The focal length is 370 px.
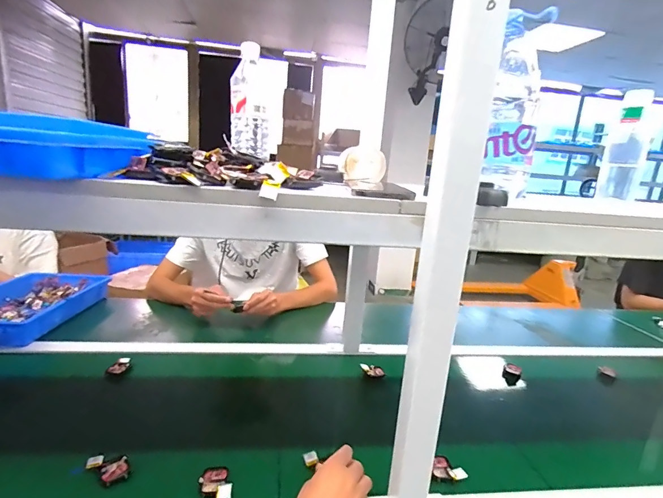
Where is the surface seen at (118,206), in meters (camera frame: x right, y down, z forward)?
(-0.211, -0.042, 0.364)

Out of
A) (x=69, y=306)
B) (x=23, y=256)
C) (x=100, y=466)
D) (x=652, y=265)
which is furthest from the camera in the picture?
(x=652, y=265)

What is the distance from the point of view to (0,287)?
3.236 ft

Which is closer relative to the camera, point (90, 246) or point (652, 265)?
point (652, 265)

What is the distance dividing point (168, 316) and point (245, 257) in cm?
29.2

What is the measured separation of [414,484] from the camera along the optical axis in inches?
18.23

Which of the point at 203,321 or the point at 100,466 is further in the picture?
the point at 203,321

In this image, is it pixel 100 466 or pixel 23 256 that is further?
pixel 23 256

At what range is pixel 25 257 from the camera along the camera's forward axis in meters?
1.161

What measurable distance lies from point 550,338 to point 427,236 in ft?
2.926

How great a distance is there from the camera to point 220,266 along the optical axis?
1159mm

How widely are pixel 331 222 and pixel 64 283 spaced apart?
1057mm

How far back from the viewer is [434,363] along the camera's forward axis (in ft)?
1.406

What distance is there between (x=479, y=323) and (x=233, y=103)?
0.960m

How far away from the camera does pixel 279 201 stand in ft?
1.306

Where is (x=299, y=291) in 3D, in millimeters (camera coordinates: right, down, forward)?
(-95, 128, 1101)

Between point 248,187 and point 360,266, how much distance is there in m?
0.490

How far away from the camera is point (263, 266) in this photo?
1.217 meters

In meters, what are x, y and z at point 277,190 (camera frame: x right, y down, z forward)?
(-0.058, -0.063, 0.395)

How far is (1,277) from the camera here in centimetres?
112.7

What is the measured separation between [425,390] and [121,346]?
715 millimetres

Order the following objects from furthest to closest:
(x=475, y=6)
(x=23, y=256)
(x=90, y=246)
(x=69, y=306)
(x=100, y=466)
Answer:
1. (x=90, y=246)
2. (x=23, y=256)
3. (x=69, y=306)
4. (x=100, y=466)
5. (x=475, y=6)

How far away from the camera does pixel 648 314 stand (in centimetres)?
120.4
